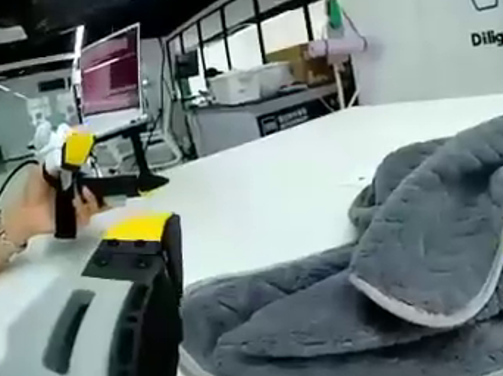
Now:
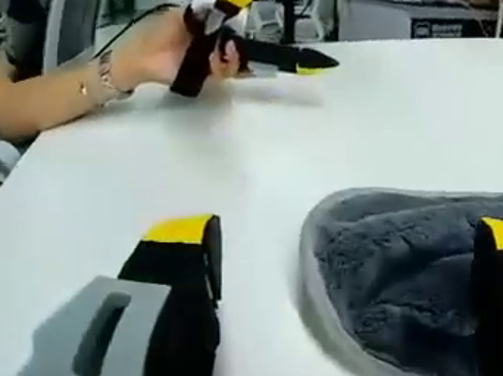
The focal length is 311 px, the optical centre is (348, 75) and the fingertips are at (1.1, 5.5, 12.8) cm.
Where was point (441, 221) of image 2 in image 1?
[243, 285]
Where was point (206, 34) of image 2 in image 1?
[64, 189]
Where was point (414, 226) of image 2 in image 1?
[224, 293]
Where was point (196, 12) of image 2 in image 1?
[50, 173]
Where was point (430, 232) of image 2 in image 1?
[237, 295]
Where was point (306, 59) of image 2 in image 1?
[144, 183]
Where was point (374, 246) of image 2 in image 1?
[201, 312]
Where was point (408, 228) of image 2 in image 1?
[219, 295]
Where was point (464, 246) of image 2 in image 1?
[272, 297]
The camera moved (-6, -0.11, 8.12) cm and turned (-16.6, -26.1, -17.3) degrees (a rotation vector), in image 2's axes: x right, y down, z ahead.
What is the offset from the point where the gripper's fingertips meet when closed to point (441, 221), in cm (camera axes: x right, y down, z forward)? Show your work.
Match in image 1: (243, 285)
Lens distortion: too large to triangulate
Depth by eye: about 14.1 cm
Right of the camera: about 4.8 cm
Down from the camera: about 7.4 cm
From the fingertips = (right, down, depth) - fingertips = (4.8, 7.4, 14.1) - (1.1, 5.5, 12.8) = (3.7, 1.9, 1.3) cm
Between the fingers? no
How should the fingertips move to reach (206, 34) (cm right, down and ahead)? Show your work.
Match in image 1: (64, 189)
Lens distortion: too large to triangulate
Depth by eye: about 30.1 cm
Right of the camera: about -14.9 cm
Down from the camera: about -4.4 cm
From the fingertips = (right, down, depth) - fingertips = (-14.9, -4.4, 30.1) - (1.1, 5.5, 12.8) = (-16.0, -9.9, 17.3) cm
Between the fingers? no
